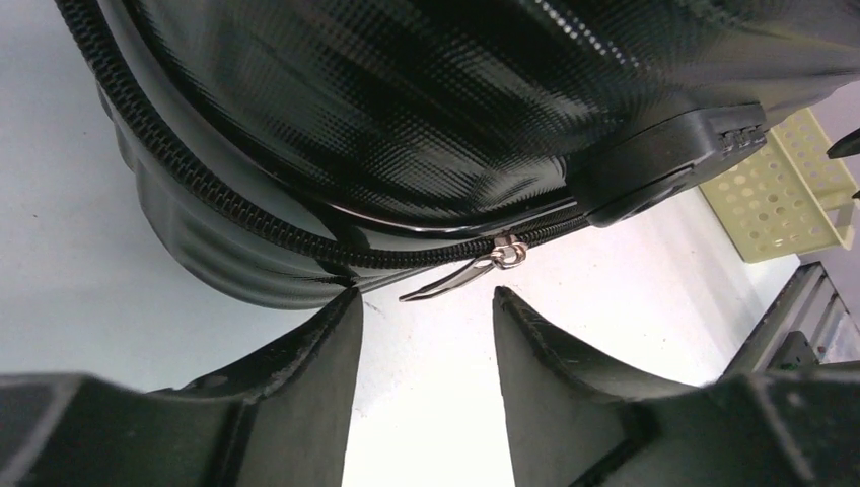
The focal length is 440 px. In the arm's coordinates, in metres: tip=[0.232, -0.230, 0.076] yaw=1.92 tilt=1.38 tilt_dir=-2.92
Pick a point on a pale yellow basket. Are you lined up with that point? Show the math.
Pale yellow basket: at (783, 205)
Going straight down, the gripper lands at: (427, 297)
Offset right in the picture ≈ 0.415 m
Offset up in the picture ≈ 0.171 m
Picture right, in the arm's axes = (cos(yaw), sin(yaw)) = (cos(1.92), sin(1.92)) = (-0.342, 0.940)
Picture up, in the arm's axes = (-sin(yaw), cos(yaw)) = (-0.940, -0.342)
Move = offset right · picture right + offset up · picture up = 0.415 · (-0.342, 0.940) + 0.171 · (-0.940, -0.342) = (-0.303, 0.332) m
Target = tip + move = (0.232, -0.230) + (-0.303, 0.332) = (-0.071, 0.102) m
Distance to move = √((-0.303)² + 0.332²) = 0.449 m
Lined up (within 0.02 m)? 0.449 ≥ 0.02, so no
